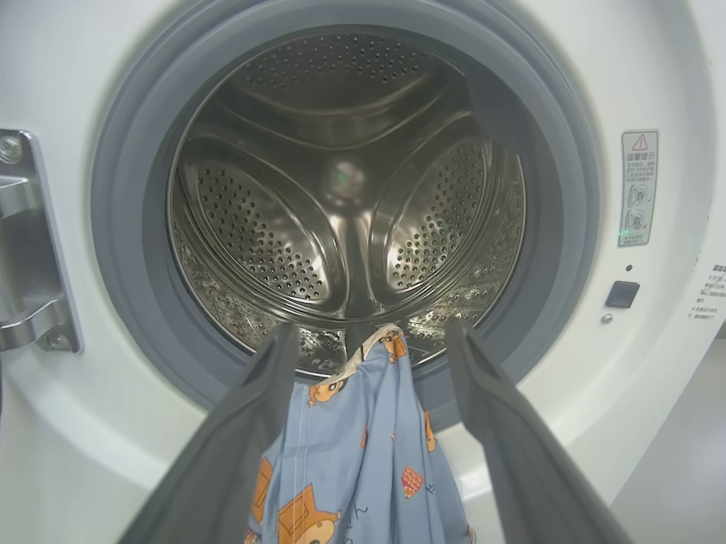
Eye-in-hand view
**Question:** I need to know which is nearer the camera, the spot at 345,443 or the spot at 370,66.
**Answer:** The spot at 345,443

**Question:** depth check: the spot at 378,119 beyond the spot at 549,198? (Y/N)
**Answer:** Y

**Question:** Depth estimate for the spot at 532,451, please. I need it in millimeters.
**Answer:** Around 62 mm

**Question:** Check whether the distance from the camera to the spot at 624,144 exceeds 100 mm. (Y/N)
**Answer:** Y

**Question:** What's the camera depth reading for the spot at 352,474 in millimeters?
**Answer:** Around 270 mm

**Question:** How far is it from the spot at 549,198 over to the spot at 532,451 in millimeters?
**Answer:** Around 239 mm

